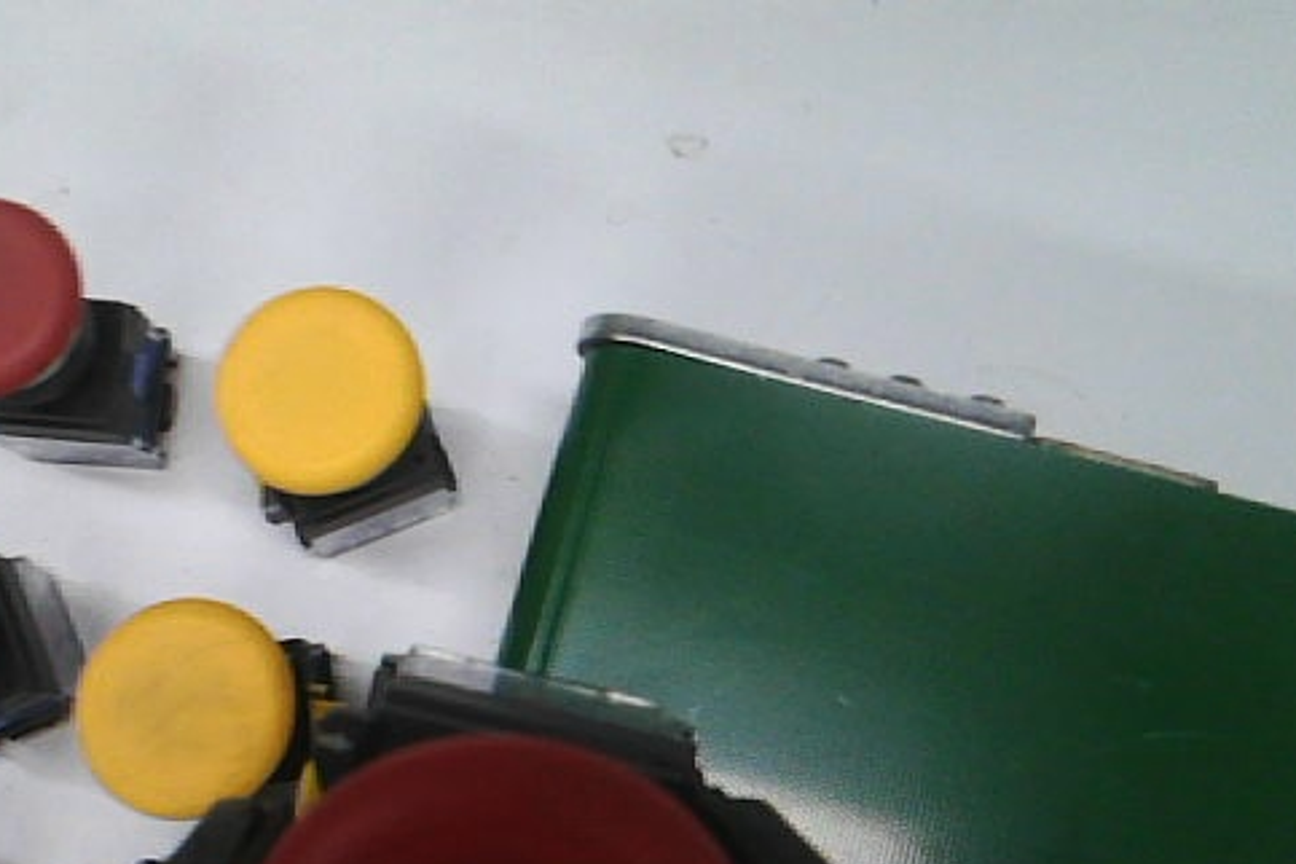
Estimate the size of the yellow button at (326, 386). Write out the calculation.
Physical span ≈ 3.7 cm
Edge pixels: (228, 436), (413, 344)
Span in pixels = √((413 − 228)² + (436 − 344)²) = 207 px
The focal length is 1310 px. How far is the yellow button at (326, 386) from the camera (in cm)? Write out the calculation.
Depth = focal length × physical span ÷ span in pixels = 1310 × 3.7 ÷ 207 = 23.4 cm
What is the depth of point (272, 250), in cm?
31.9
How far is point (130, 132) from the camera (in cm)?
32.7
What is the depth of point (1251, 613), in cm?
22.7
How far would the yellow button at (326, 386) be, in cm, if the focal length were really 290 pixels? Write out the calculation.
Depth = focal length × physical span ÷ span in pixels = 290 × 3.7 ÷ 207 = 5.2 cm
